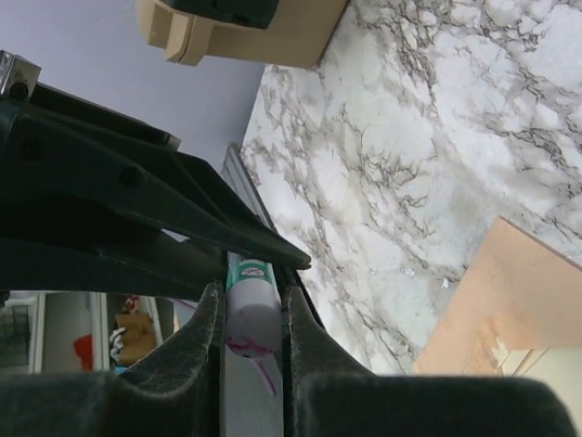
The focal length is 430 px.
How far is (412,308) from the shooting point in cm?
38.6

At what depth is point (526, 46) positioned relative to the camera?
30.0 centimetres

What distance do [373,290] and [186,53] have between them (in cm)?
31.2

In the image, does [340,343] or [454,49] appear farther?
[340,343]

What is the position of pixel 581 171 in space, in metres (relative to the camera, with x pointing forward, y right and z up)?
(0.264, 0.179, 0.029)

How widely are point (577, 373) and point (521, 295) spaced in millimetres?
57

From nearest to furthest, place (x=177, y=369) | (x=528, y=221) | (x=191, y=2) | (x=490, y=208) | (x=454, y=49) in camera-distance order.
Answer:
(x=177, y=369) < (x=528, y=221) < (x=490, y=208) < (x=454, y=49) < (x=191, y=2)

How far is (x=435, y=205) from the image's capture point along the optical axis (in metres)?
0.367

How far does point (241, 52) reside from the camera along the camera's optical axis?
480mm

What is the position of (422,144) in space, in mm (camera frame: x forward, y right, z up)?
(385, 117, 65)

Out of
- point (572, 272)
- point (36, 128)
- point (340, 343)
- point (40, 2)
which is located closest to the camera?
point (36, 128)

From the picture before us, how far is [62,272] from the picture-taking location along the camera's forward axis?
149 mm

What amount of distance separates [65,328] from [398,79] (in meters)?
2.908

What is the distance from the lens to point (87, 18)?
61.5 centimetres

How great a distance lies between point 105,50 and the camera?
651 millimetres

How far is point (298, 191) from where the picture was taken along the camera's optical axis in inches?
23.10

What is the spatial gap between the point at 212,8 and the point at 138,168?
1.053 feet

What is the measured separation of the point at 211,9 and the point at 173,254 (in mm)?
322

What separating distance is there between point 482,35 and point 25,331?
9.360 feet

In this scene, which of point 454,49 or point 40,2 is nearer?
point 454,49

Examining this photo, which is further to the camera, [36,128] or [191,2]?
[191,2]

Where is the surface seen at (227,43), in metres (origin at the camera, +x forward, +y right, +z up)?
(0.462, -0.069, 0.187)

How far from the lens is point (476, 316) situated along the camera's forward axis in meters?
0.324
